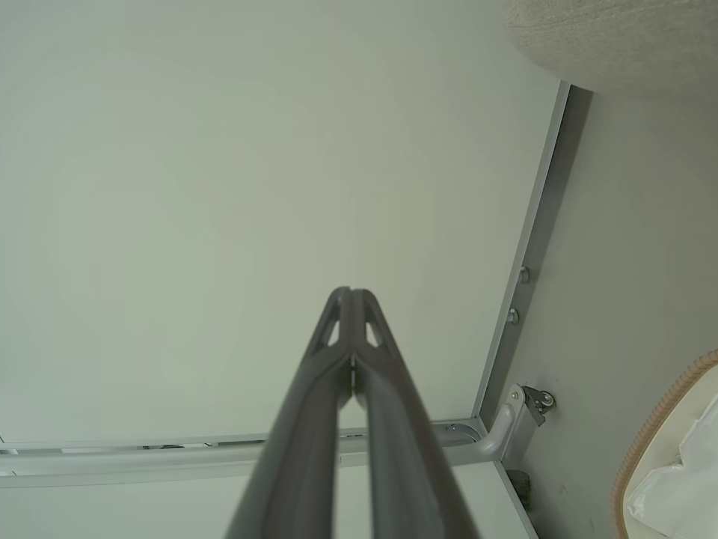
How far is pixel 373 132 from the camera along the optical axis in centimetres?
61.1

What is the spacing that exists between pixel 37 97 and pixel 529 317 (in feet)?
3.319

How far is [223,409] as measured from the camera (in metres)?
0.845

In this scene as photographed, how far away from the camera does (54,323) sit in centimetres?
68.3

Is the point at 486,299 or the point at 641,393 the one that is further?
the point at 486,299

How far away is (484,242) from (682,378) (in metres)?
0.419

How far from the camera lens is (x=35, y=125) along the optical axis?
53.2 centimetres

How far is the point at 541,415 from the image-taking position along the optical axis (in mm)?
736

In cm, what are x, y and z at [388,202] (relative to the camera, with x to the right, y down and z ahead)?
(5.4, -12.2, 67.0)

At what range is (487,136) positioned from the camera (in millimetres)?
636

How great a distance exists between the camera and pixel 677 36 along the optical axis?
180 mm

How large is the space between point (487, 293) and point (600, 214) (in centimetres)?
25.3

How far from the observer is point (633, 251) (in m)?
0.571

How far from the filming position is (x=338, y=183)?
25.32 inches

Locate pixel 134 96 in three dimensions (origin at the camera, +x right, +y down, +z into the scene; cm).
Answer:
(-34.8, -26.8, 53.9)

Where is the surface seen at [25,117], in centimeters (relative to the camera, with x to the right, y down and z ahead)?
(-52.1, -23.9, 52.4)

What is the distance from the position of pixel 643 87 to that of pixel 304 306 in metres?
0.618

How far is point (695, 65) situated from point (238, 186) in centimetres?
58.0

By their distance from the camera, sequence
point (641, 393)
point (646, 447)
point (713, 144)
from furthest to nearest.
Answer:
point (641, 393), point (713, 144), point (646, 447)

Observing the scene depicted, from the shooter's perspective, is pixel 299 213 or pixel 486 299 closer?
pixel 299 213

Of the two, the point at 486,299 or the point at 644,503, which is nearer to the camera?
the point at 644,503

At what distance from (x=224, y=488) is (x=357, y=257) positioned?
0.548 meters

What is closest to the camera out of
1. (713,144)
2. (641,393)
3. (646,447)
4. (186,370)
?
(646,447)
